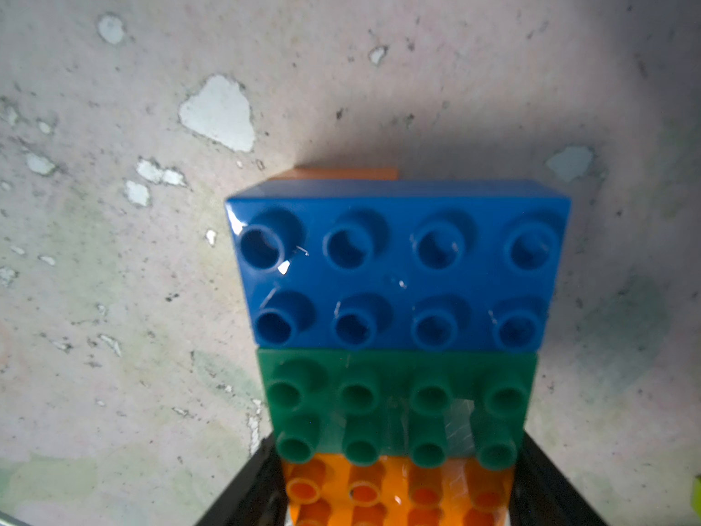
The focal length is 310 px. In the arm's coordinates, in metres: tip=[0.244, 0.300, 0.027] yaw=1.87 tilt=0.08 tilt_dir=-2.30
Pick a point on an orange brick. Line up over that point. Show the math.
Orange brick: at (396, 495)
Spot straight below the gripper: (389, 437)
Error right in the picture ~ 0.003 m
Error up in the picture ~ -0.002 m
Picture right, in the arm's axes = (cos(yaw), sin(yaw)) = (cos(1.87), sin(1.87)) = (-0.295, 0.956)
Picture up, in the arm's axes = (-sin(yaw), cos(yaw)) = (-0.956, -0.295)
Move = error right * picture right + error up * picture up = 0.003 * (-0.295, 0.956) + (-0.002) * (-0.956, -0.295) = (0.001, 0.003) m
New position = tip + move = (0.244, 0.300) + (0.001, 0.003) = (0.245, 0.303) m
Length of the move = sqrt(0.001**2 + 0.003**2) = 0.003 m
Lined up before the move (within 0.02 m)? 0.003 < 0.02, so yes
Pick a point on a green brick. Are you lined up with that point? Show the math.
Green brick: at (396, 401)
Spot straight below the gripper: (389, 437)
Error right in the picture ~ 0.003 m
Error up in the picture ~ 0.029 m
Picture right, in the arm's axes = (cos(yaw), sin(yaw)) = (cos(1.87), sin(1.87)) = (-0.295, 0.956)
Picture up, in the arm's axes = (-sin(yaw), cos(yaw)) = (-0.956, -0.295)
Move = error right * picture right + error up * picture up = 0.003 * (-0.295, 0.956) + 0.029 * (-0.956, -0.295) = (-0.029, -0.006) m
New position = tip + move = (0.244, 0.300) + (-0.029, -0.006) = (0.215, 0.294) m
Length of the move = sqrt((-0.029)**2 + (-0.006)**2) = 0.030 m
Lined up (within 0.02 m)? 0.030 >= 0.02, so no
